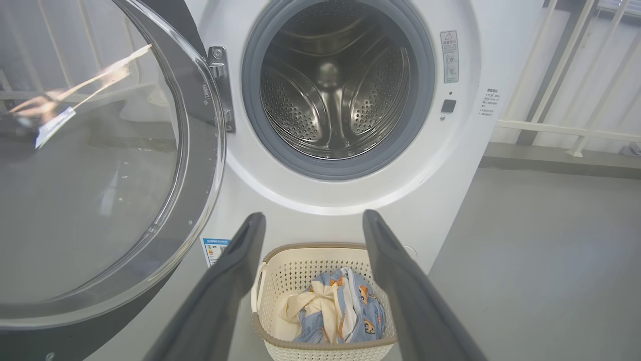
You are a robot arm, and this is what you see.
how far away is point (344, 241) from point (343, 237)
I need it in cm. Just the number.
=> 1.1
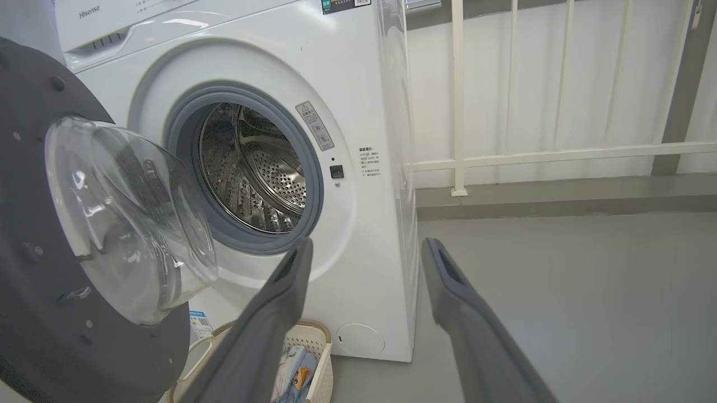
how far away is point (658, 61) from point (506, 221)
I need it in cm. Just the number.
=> 74.3
